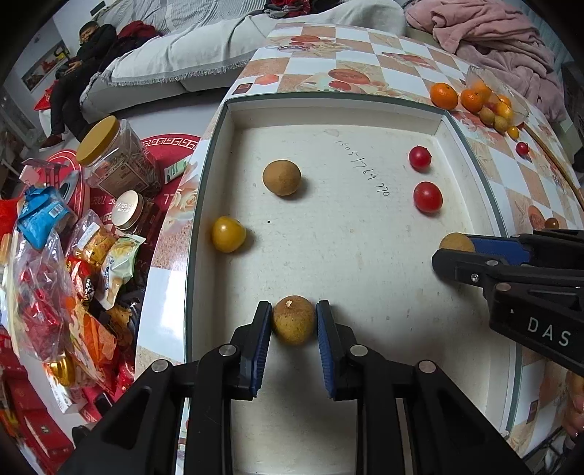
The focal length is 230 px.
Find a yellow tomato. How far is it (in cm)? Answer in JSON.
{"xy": [228, 233], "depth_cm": 12.9}
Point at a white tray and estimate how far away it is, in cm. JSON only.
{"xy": [347, 244], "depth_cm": 14.2}
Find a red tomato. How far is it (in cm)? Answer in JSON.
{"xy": [426, 193], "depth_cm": 13.4}
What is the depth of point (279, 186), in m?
0.14
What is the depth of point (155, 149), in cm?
45.0
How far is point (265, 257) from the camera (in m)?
0.14
